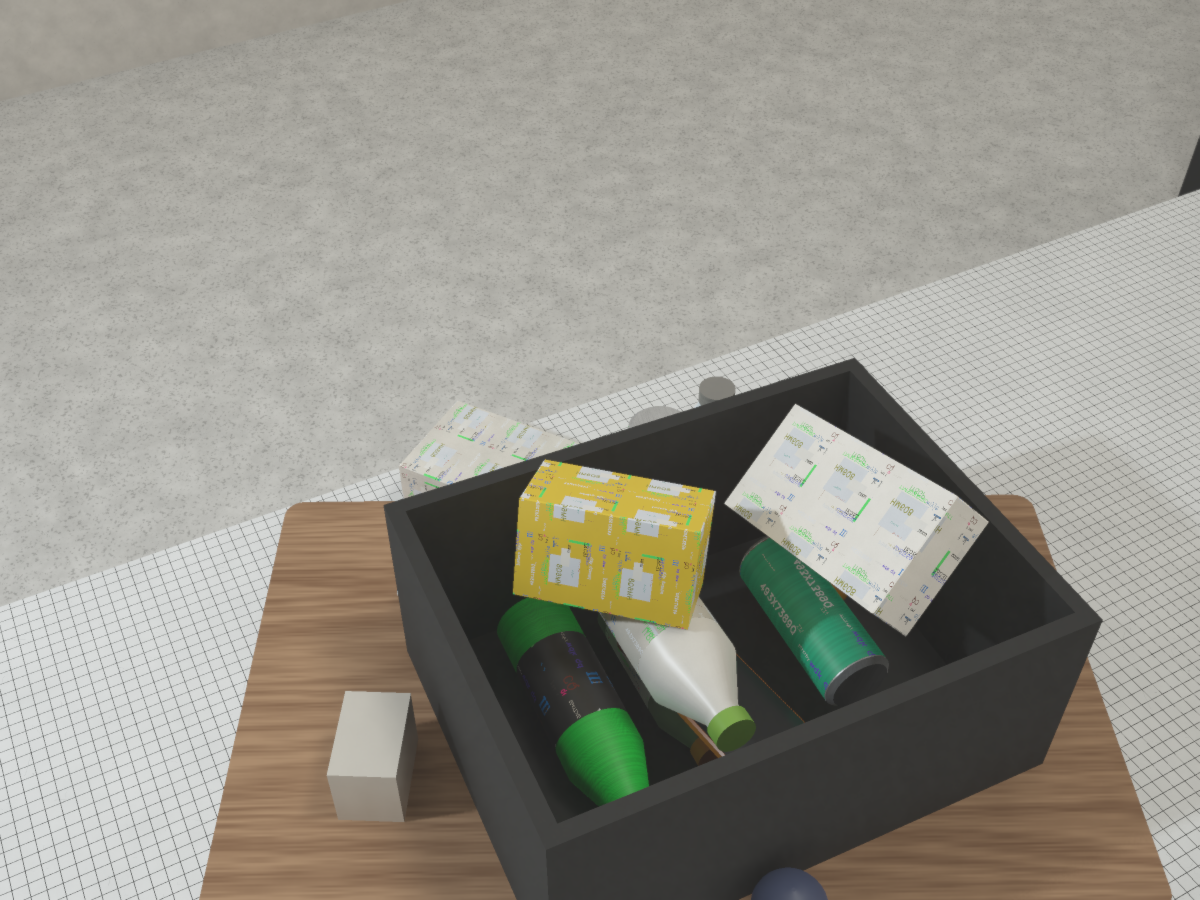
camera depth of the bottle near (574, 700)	94.0 cm.
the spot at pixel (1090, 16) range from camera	339.5 cm.
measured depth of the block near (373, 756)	91.2 cm.
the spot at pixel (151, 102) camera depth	306.2 cm.
